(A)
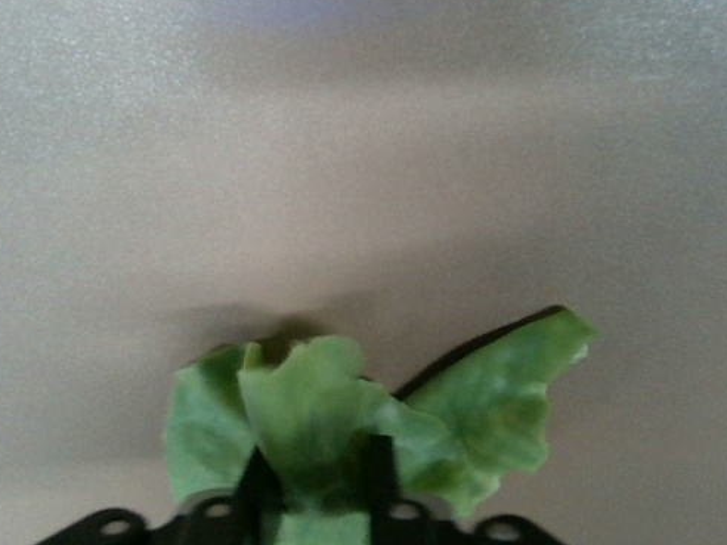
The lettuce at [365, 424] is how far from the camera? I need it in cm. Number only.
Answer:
14.4
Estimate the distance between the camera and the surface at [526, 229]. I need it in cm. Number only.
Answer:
14.8
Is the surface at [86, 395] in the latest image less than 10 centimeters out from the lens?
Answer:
No.
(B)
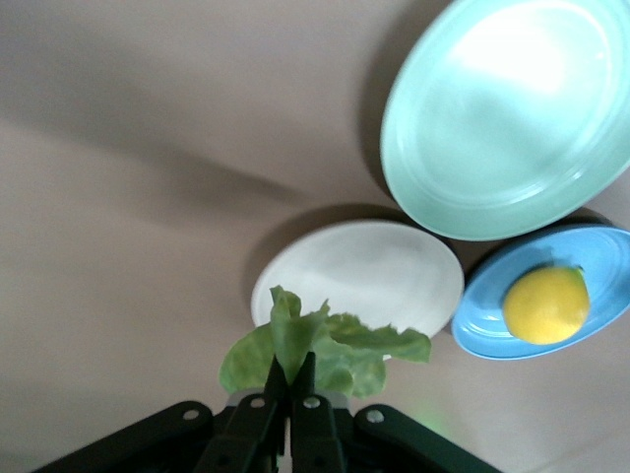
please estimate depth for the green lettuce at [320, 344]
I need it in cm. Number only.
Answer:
15.7
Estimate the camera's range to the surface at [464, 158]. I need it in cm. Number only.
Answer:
28.0
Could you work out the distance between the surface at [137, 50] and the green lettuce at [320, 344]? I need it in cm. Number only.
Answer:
20.4
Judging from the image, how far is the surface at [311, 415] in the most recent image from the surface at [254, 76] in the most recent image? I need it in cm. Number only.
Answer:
20.8
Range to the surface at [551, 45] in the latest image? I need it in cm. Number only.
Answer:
23.7
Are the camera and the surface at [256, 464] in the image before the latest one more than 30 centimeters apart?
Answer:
No.
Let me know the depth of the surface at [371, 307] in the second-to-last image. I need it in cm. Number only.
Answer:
15.6
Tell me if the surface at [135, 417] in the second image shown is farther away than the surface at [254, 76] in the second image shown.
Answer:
Yes.
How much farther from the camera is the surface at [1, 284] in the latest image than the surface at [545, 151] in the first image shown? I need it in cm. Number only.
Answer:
19.2
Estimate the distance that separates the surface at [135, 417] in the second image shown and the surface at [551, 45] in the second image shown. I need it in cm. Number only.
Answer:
58.2
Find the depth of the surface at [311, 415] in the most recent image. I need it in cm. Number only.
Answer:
11.0
